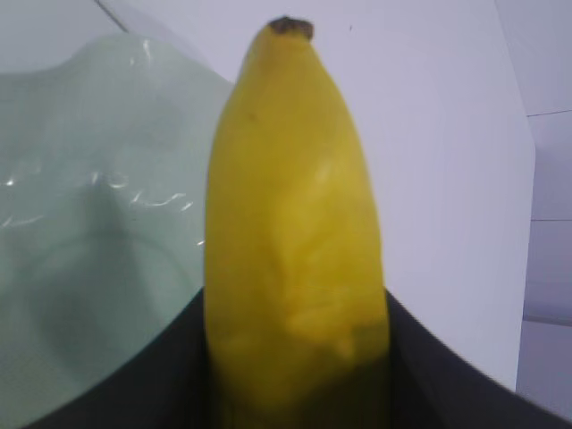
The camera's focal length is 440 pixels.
Ranking the spot at (382, 130) and the spot at (28, 115) by depth, the farther comes out as the spot at (382, 130).
The camera's distance to the spot at (115, 304) comes out to 18.5 cm.
Measured from the camera, the closer of the spot at (308, 120) and the spot at (496, 157) is the spot at (308, 120).
The camera is separated from the spot at (364, 83) by 37.2 cm.
Measured point to point, the spot at (364, 83) and the spot at (115, 304) are 27.2 cm apart.
The spot at (335, 153) and the spot at (382, 130) are 32.9 cm apart.
